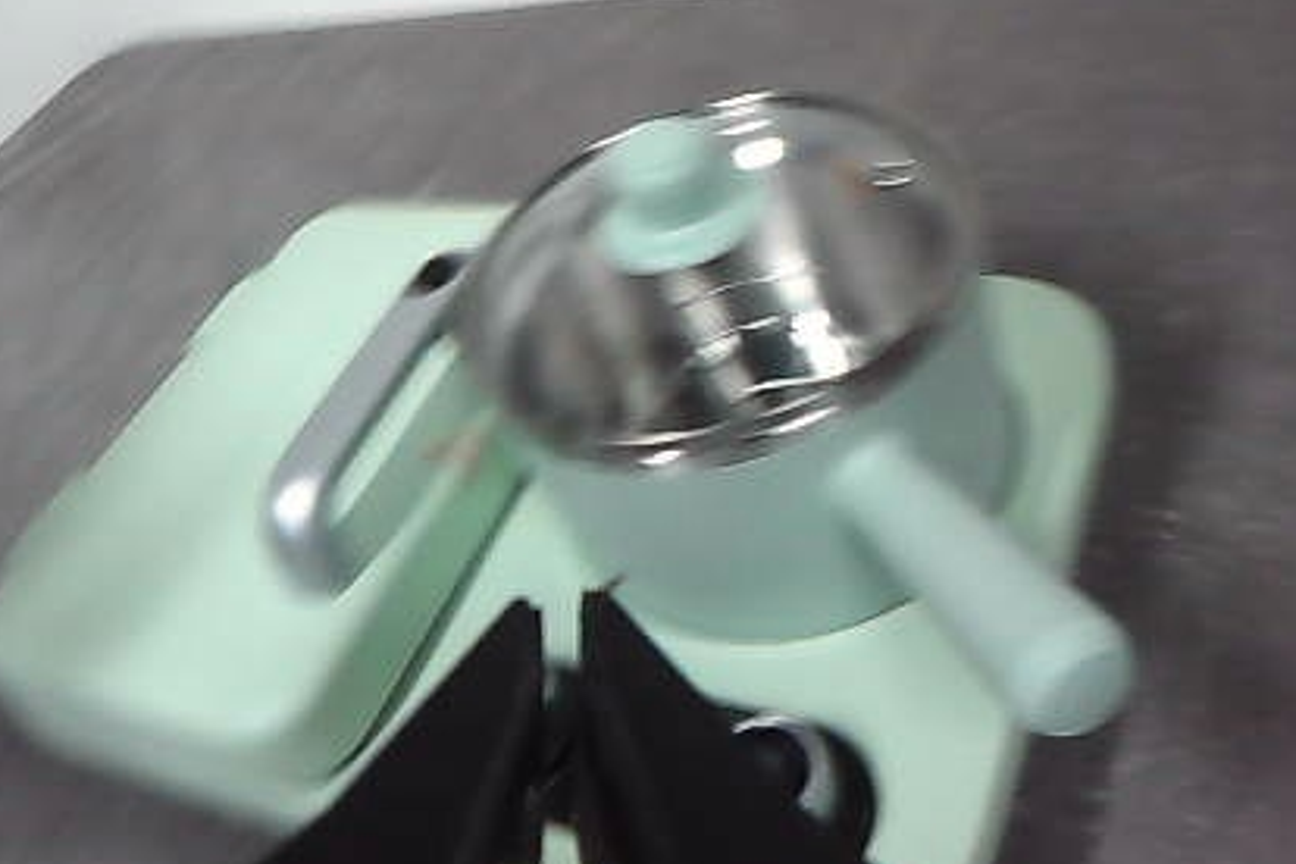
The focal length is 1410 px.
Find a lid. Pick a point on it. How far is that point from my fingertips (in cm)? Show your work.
Where the fingertips would meet: at (565, 644), depth ≈ 12.3 cm
Lid: at (721, 280), depth ≈ 41.5 cm
Ahead = object depth − fingertip depth = 41.5 − 12.3 = 29.2 cm
Right of the fingertips ≈ 4.8 cm
Down from the fingertips ≈ -3.7 cm
Distance = √(ahead² + right² + down²) = √(29.2² + 4.8² + (-3.7)²) = 29.8 cm
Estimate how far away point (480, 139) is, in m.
0.81
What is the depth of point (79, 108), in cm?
105.4
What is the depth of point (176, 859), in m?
0.51
